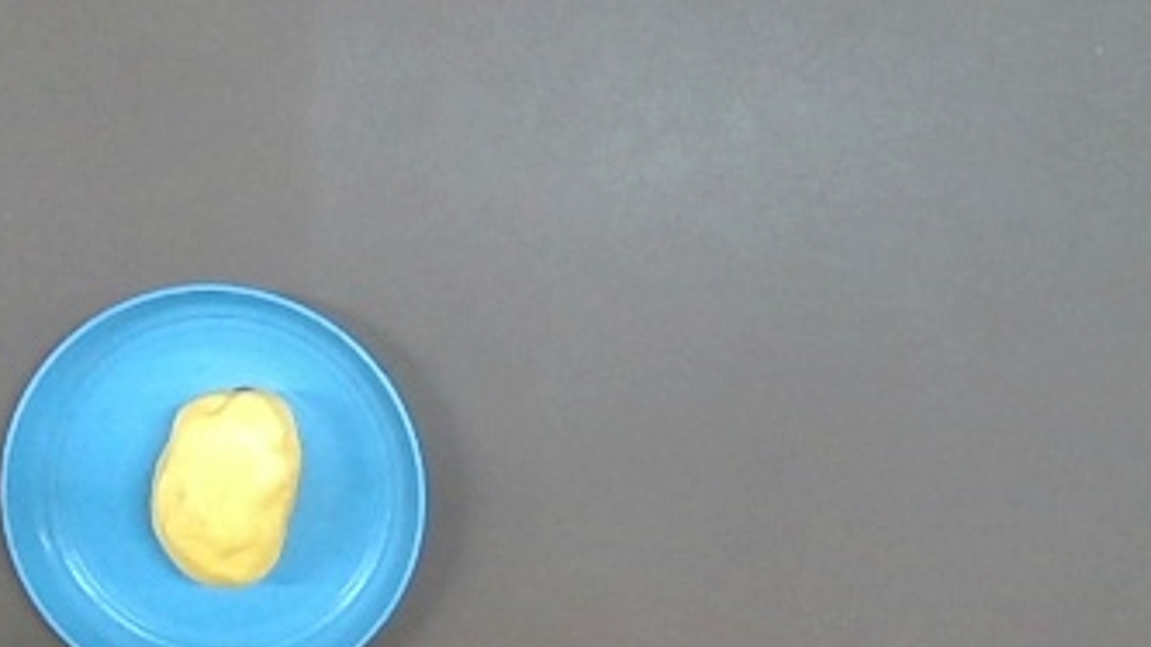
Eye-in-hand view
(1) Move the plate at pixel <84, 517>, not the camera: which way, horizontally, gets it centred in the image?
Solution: right
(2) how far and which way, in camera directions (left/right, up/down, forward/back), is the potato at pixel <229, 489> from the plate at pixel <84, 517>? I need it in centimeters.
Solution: 7.7 centimetres right, 1.3 centimetres up and 4.2 centimetres back
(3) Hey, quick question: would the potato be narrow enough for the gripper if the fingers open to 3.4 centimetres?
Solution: no
